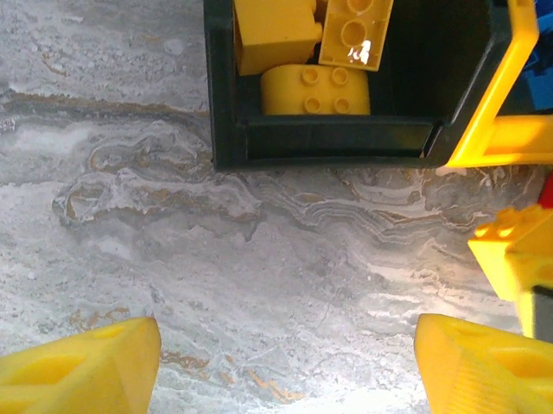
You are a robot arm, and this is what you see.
**Report the horizontal and vertical correction that brings the gripper in line with the black bin at <337, 142>.**
2.4 cm right / 3.1 cm up

**How far away from the viewer does the black bin at <337, 142> sit?**
Around 15.8 cm

